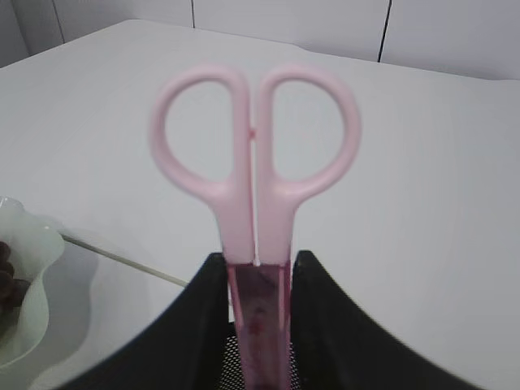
[INFO] the scissors near (258, 274) distance (gripper tips) (centimetres): 1.0
